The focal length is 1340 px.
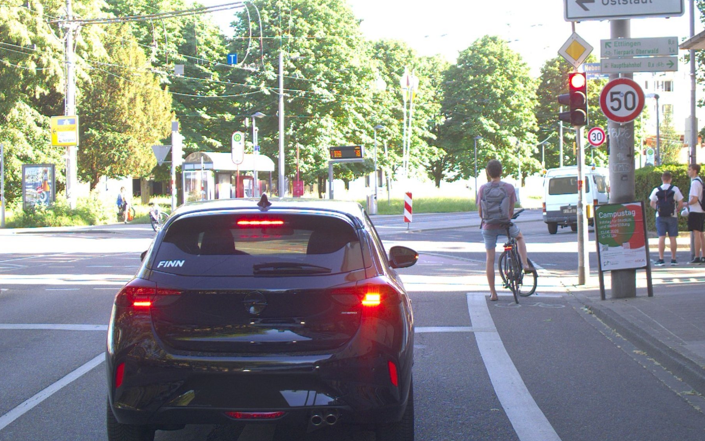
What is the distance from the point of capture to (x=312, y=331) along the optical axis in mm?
7002

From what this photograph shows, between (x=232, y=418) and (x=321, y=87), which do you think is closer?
(x=232, y=418)

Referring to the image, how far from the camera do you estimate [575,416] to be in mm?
9077

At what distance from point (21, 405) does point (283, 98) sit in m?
65.3

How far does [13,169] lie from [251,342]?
51401 mm

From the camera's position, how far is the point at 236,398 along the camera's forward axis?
6884 mm

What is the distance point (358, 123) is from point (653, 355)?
67.6 meters

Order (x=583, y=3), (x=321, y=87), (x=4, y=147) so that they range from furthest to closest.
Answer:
(x=321, y=87), (x=4, y=147), (x=583, y=3)

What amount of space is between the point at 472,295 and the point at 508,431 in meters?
10.2

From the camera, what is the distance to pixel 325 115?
248ft

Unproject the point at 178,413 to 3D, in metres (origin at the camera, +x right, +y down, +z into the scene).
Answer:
(-0.90, 0.99, 6.95)

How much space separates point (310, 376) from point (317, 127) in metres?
71.4

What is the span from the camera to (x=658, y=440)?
820cm

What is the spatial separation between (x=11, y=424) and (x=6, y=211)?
51893mm

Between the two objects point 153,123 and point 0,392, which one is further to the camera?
point 153,123

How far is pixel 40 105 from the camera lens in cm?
6011

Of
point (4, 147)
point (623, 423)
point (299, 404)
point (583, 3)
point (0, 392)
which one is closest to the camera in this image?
point (299, 404)

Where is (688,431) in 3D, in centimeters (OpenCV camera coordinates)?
(211, 132, 843)

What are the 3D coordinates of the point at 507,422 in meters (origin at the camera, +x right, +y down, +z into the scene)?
(1.01, 1.31, 8.74)

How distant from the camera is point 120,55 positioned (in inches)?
2442

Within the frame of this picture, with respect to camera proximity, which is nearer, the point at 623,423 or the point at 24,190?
the point at 623,423

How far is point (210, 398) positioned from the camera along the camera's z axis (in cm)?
673

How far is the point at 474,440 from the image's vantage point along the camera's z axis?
8187 mm
